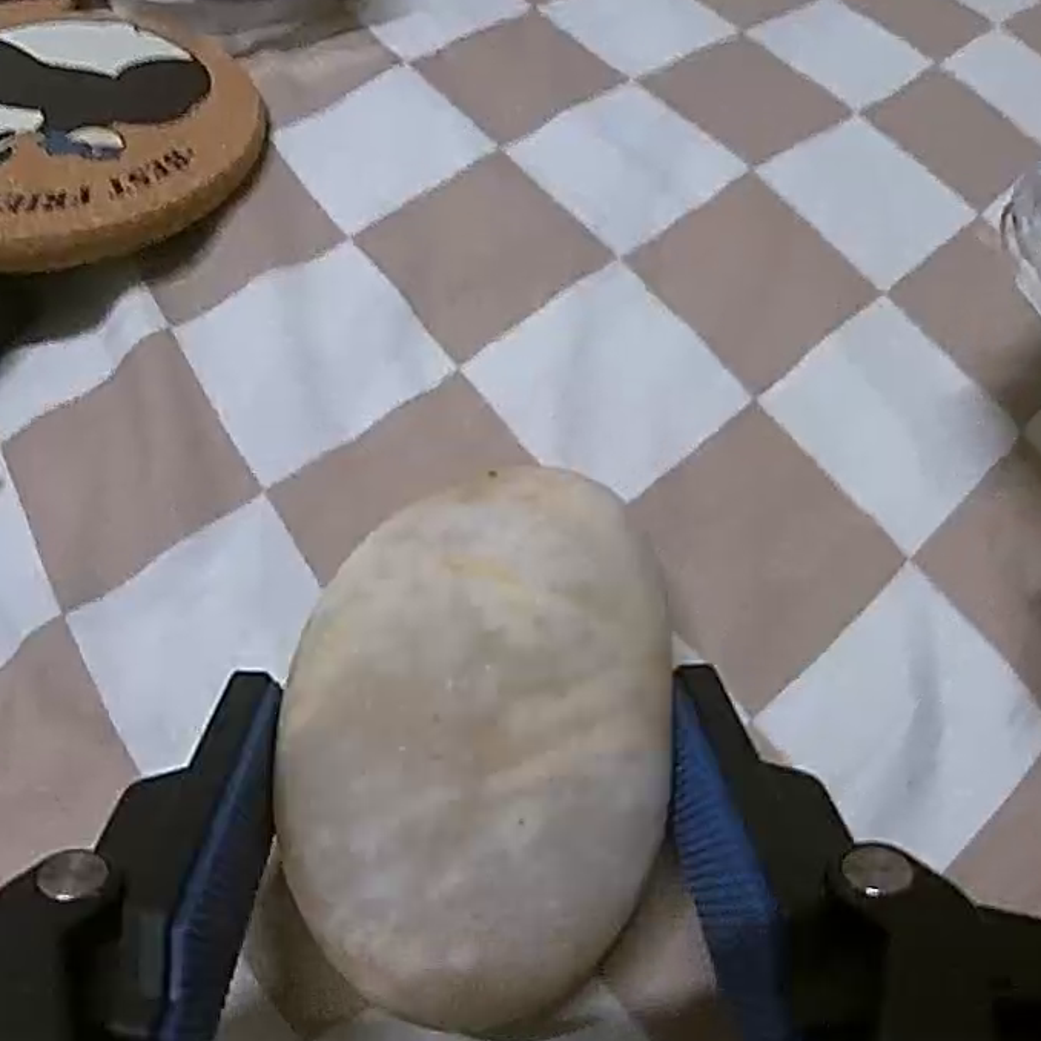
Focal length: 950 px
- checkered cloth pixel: (627, 200)
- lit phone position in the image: lit phone not visible
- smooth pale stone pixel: (473, 753)
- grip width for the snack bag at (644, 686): not in this picture
